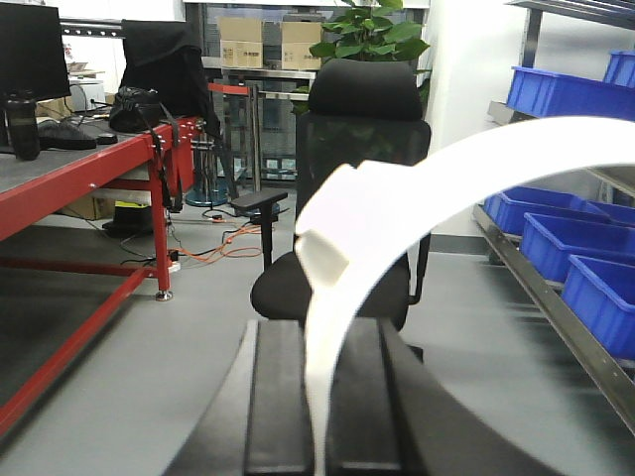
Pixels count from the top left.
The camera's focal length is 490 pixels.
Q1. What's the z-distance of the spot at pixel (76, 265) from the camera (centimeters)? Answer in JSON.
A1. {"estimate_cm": 227.0}

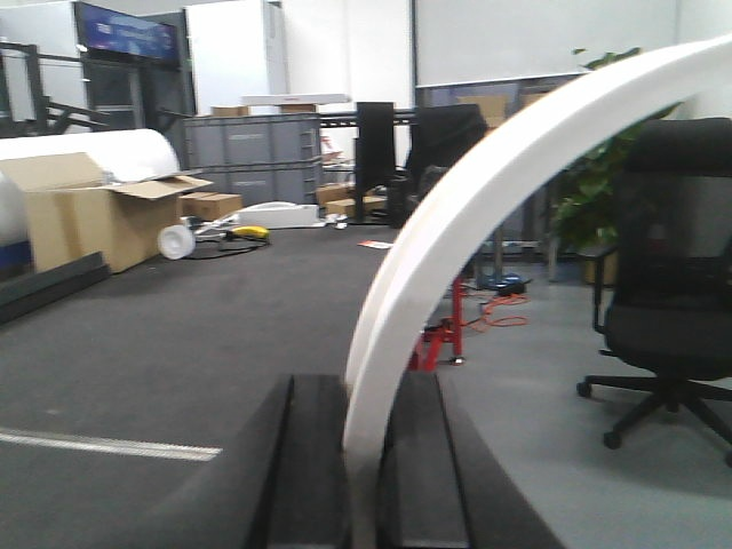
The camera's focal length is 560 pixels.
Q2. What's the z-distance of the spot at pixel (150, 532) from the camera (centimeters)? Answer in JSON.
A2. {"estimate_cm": 7.1}

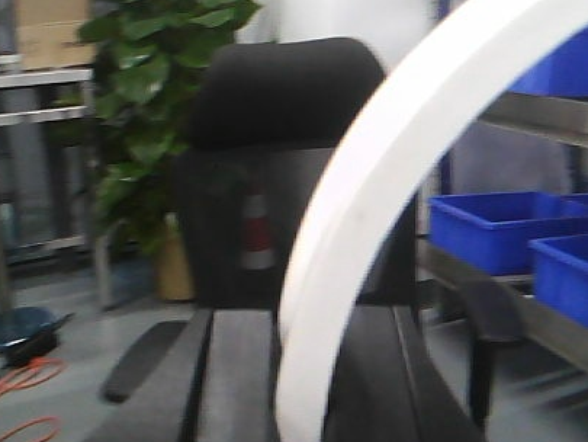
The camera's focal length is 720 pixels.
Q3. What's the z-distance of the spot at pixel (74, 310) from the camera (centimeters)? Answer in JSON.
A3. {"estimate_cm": 284.9}

